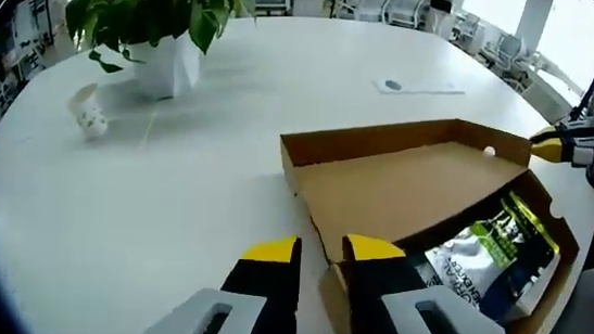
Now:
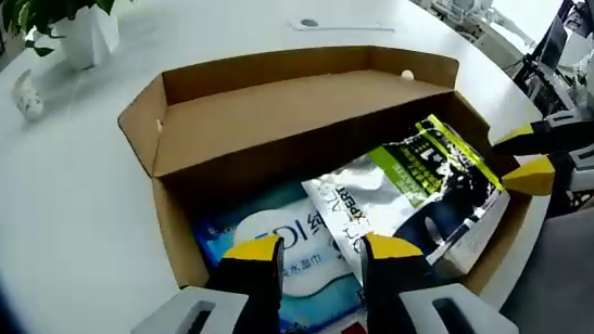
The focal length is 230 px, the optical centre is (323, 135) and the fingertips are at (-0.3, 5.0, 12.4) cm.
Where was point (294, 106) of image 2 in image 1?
[412, 184]
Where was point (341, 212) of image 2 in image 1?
[452, 275]
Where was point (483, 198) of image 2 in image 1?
[544, 259]
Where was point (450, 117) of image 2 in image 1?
[522, 191]
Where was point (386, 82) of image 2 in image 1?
[475, 160]
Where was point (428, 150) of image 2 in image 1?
[510, 223]
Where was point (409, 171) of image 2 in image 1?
[498, 242]
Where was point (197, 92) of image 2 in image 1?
[316, 158]
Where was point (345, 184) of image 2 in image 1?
[454, 253]
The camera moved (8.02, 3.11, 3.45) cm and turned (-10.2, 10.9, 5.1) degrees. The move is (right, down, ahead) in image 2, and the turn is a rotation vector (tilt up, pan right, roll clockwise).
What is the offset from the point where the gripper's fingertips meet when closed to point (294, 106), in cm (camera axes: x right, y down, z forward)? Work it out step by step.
In image 1: (412, 184)
Lens distortion: too large to triangulate
Depth by eye ≈ 18.8 cm
Right of the camera = (x - centre x) * depth / focal length = (294 - 323) * 18.8 / 230 = -2.4 cm
Down from the camera = (y - centre y) * depth / focal length = (106 - 135) * 18.8 / 230 = -2.4 cm
Offset = (right, down, depth) - fingertips = (-2.4, -2.4, 18.8) - (-0.3, 5.0, 12.4) = (-2.1, -7.4, 6.4) cm
Would closing now pinch that exact spot? no
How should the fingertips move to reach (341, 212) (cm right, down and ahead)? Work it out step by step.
In image 1: (452, 275)
Lens distortion: too large to triangulate
Depth by eye ≈ 16.1 cm
Right of the camera ≈ 1.3 cm
Down from the camera ≈ 5.6 cm
Offset = (right, down, depth) - fingertips = (1.3, 5.6, 16.1) - (-0.3, 5.0, 12.4) = (1.6, 0.6, 3.7) cm
Would closing now pinch that exact spot? no
